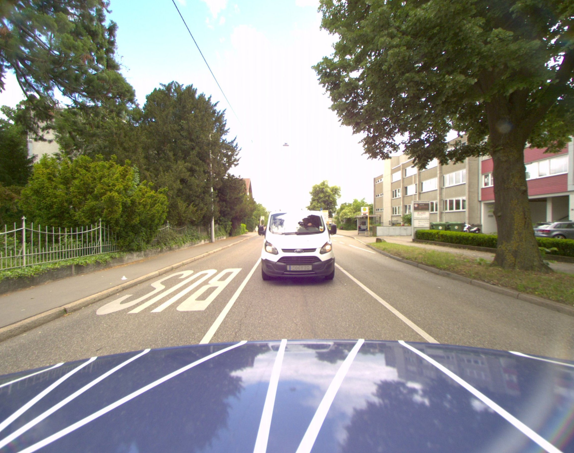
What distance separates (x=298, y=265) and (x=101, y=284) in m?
5.53

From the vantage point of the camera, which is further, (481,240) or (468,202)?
(468,202)

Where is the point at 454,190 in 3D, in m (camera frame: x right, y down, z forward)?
(20.93, -4.46, 28.64)

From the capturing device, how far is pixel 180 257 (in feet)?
37.4

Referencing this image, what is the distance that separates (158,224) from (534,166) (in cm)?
2993

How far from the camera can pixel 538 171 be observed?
65.7 ft

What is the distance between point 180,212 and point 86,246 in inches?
212

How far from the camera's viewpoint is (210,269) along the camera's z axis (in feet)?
29.1

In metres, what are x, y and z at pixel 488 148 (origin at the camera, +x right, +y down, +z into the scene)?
(5.68, -2.18, 6.46)

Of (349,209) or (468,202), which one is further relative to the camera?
(349,209)

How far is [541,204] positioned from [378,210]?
27.7 m

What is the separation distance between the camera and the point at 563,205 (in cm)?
2018

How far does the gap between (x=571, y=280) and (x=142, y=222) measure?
1368 cm

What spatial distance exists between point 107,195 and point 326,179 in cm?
6433

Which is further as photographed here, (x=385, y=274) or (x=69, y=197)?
(x=69, y=197)

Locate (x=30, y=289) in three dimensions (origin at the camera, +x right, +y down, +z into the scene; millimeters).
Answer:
(-6103, 1491, 5381)

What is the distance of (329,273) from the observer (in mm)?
5691

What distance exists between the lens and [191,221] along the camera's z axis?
48.2 feet

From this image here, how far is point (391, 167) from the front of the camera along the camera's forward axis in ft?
148

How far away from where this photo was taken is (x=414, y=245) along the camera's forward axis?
16.2m

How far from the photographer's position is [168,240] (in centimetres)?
1189

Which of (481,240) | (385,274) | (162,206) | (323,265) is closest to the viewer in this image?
(323,265)

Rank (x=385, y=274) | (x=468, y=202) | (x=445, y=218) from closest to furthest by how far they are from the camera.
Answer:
(x=385, y=274)
(x=468, y=202)
(x=445, y=218)
